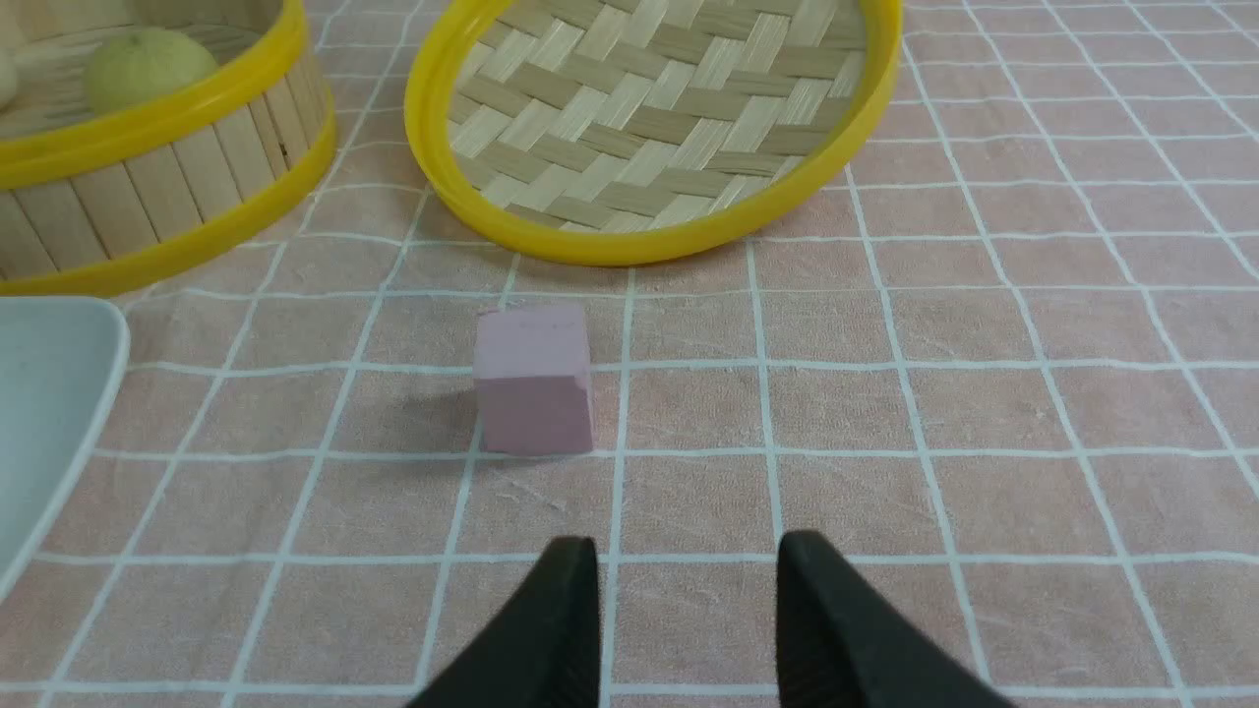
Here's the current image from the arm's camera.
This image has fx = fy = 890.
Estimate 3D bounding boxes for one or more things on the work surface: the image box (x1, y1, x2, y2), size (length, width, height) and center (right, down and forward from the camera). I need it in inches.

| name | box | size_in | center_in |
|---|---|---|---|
| pink block | [474, 304, 593, 455] | [1.3, 1.3, 1.4] | [-1.1, 0.4, 11.1] |

